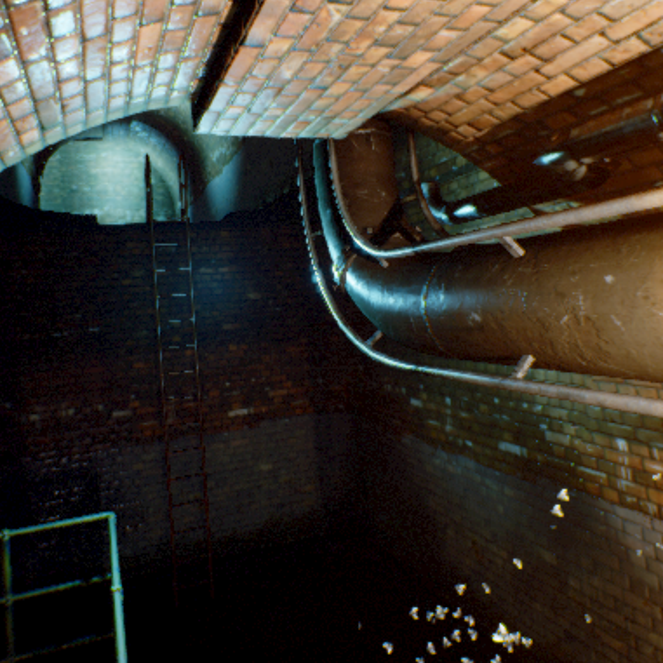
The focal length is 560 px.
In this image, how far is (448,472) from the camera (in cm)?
580

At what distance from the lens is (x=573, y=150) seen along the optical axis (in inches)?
76.7

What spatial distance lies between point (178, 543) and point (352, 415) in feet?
8.85

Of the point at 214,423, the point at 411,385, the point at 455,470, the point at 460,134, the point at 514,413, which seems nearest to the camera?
the point at 460,134

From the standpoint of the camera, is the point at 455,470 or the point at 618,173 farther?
the point at 455,470

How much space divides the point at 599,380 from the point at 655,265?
2.65 metres

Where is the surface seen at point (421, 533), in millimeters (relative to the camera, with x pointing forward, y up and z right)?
(6407, -2173, 963)

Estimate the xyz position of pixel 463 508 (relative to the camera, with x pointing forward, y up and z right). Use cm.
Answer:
(562, -167, 124)

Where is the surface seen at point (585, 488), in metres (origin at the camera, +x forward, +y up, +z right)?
(4.20, -1.09, 1.78)

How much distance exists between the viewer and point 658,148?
242 centimetres

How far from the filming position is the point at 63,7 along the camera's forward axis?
134 centimetres

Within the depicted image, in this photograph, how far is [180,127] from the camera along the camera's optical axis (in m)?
15.4

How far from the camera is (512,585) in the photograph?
510 cm

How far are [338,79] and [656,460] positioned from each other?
3017mm

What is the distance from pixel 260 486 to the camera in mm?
7465

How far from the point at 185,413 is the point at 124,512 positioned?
1.34 metres

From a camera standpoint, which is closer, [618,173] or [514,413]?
[618,173]

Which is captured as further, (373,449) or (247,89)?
(373,449)

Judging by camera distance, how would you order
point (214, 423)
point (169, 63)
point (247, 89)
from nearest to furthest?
point (169, 63) → point (247, 89) → point (214, 423)

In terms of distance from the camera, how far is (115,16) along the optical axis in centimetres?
151

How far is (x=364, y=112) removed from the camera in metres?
2.55

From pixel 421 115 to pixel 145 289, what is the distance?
491 centimetres

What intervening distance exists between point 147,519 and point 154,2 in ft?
21.4
